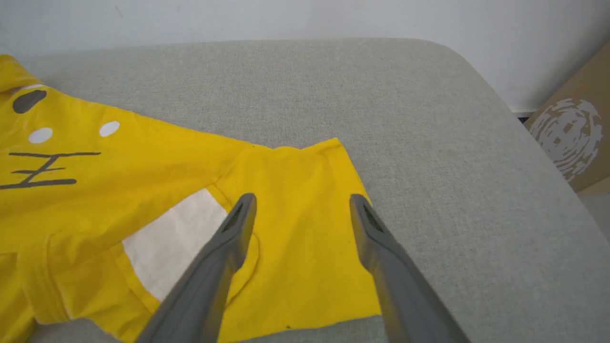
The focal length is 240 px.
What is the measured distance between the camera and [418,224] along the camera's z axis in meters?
0.175

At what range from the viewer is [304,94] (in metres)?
0.250

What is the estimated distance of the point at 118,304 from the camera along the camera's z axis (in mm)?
128

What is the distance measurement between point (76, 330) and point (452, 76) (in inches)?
16.72

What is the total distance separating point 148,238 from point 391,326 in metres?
0.147

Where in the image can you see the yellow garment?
[296, 228]

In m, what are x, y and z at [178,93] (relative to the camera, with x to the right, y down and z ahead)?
(-0.128, -0.081, 0.242)

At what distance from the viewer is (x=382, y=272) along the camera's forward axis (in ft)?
0.241

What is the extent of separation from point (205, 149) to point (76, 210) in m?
0.090

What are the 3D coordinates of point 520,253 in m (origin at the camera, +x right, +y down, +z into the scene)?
(0.163, 0.061, 0.169)

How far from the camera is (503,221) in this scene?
0.597ft

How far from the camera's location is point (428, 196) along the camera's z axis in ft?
0.617

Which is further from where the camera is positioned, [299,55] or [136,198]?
[299,55]

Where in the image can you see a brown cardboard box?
(572, 137)

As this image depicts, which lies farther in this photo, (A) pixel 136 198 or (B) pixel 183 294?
(A) pixel 136 198

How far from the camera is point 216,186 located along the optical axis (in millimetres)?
173

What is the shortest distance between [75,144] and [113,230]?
0.102 metres

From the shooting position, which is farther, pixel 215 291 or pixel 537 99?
pixel 537 99

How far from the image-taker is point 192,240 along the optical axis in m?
0.152
